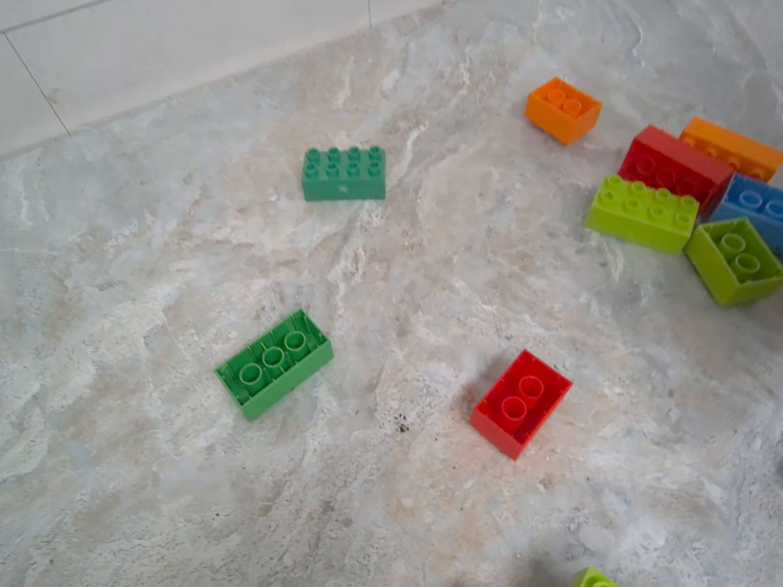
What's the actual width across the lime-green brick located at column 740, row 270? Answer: 4.2 centimeters
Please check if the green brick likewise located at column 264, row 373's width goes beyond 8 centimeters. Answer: nope
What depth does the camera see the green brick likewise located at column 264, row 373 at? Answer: 26.8 centimeters
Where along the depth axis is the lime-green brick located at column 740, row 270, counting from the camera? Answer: 27.7 centimeters
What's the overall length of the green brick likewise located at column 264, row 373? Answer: 6.3 centimeters
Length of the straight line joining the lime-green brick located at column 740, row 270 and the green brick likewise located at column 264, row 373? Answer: 29.0 centimeters
